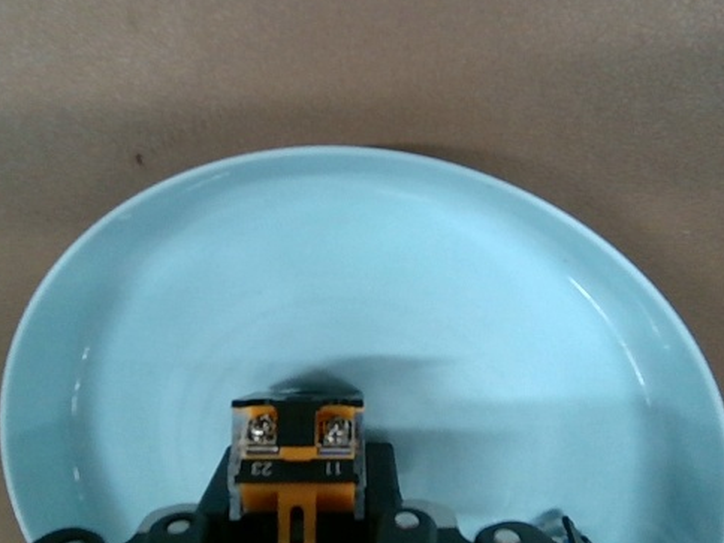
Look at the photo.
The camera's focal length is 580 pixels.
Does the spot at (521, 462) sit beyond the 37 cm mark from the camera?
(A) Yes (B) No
B
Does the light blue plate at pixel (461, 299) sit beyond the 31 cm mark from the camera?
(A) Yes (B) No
B
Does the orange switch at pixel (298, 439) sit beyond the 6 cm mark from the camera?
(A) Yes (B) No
A
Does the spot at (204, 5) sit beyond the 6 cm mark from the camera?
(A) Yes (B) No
A
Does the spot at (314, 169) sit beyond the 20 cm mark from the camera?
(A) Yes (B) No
B
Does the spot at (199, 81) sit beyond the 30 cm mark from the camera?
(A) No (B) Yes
A
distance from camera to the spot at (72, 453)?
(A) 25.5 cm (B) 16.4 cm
B
